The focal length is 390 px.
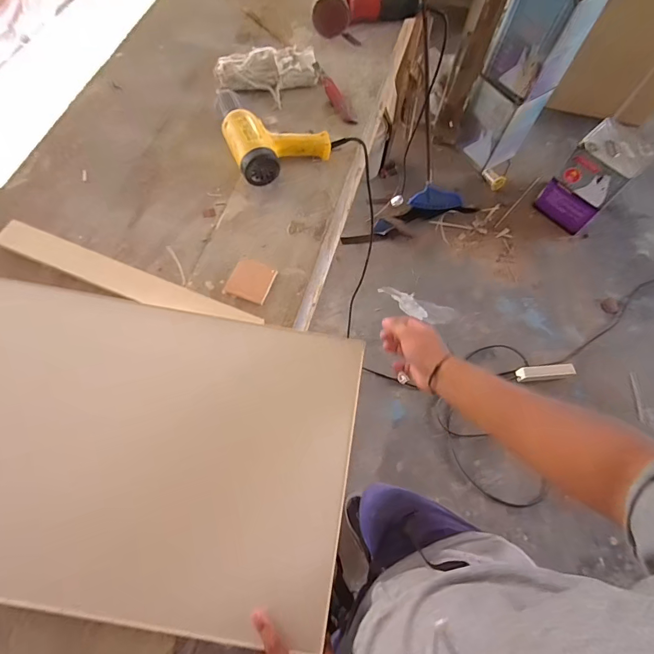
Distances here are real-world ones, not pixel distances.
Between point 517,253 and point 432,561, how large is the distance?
5.120ft

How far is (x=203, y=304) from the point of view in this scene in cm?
61.9

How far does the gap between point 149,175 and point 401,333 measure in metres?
0.59

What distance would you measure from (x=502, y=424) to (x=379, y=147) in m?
1.53

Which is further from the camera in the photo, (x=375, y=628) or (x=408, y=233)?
(x=408, y=233)

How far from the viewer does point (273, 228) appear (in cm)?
71.1

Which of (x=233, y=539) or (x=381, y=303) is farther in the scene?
(x=381, y=303)

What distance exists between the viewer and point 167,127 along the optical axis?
0.80 m

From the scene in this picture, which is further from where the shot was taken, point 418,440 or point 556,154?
point 556,154

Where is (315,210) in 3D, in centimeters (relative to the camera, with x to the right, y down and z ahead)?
(-2.1, -21.6, 72.3)

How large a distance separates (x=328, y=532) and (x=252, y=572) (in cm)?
11.5

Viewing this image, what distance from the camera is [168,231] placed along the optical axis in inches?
28.18

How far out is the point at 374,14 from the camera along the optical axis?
3.056 feet

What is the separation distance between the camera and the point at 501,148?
5.676 ft

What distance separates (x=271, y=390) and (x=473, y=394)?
11.71 inches

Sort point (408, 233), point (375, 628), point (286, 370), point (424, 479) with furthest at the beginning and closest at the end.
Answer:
point (408, 233), point (424, 479), point (286, 370), point (375, 628)

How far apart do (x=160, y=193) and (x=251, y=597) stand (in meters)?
0.69

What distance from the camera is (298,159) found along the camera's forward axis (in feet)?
2.52

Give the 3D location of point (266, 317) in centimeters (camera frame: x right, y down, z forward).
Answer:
(-10.0, -1.5, 64.0)

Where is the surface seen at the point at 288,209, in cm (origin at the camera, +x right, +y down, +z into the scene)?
(-7.2, -21.9, 72.6)

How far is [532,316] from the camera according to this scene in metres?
1.59

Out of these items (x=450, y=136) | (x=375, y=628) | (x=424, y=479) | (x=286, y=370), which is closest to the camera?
(x=375, y=628)

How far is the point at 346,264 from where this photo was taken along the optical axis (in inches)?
63.77
